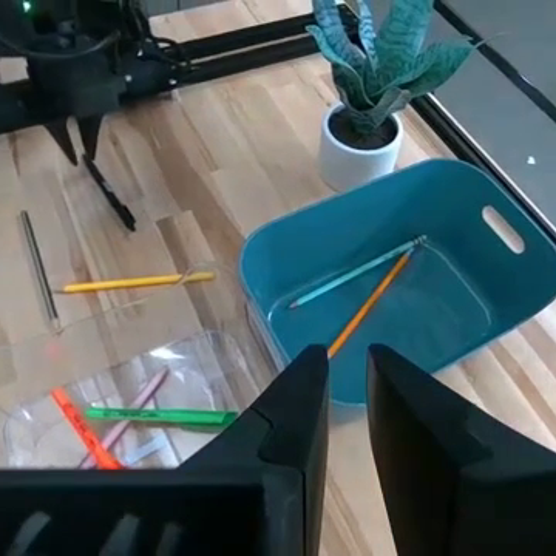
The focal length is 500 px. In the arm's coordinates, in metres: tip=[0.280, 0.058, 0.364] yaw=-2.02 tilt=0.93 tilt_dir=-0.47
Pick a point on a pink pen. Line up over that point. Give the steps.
Pink pen: pixel (147, 393)
Where the gripper would land: (308, 541)
Offset right in the image ≈ -0.157 m
Offset up in the image ≈ 0.127 m
Image right, in the arm's axes = (cos(yaw), sin(yaw)) = (cos(-2.02), sin(-2.02)) = (-0.434, -0.901)
Image up, in the arm's axes = (-sin(yaw), cos(yaw)) = (0.901, -0.434)
Move = offset right × image right + offset up × image up = -0.157 × (-0.434, -0.901) + 0.127 × (0.901, -0.434) = (0.183, 0.086) m
Goal = tip + move = (0.280, 0.058) + (0.183, 0.086) = (0.463, 0.144) m
Distance to move = √(0.183² + 0.086²) = 0.202 m
Lined up before the move (within 0.02 m)? 0.202 ≥ 0.02, so no
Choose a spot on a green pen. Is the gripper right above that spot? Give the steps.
Green pen: pixel (195, 417)
Where the gripper would land: (308, 541)
Offset right in the image ≈ -0.108 m
Offset up in the image ≈ 0.104 m
Image right, in the arm's axes = (cos(yaw), sin(yaw)) = (cos(-2.02), sin(-2.02)) = (-0.434, -0.901)
Image up, in the arm's axes = (-sin(yaw), cos(yaw)) = (0.901, -0.434)
Move = offset right × image right + offset up × image up = -0.108 × (-0.434, -0.901) + 0.104 × (0.901, -0.434) = (0.141, 0.052) m
Goal = tip + move = (0.280, 0.058) + (0.141, 0.052) = (0.421, 0.110) m
Distance to move = √(0.141² + 0.052²) = 0.150 m
Lined up (within 0.02 m)? 0.150 ≥ 0.02, so no
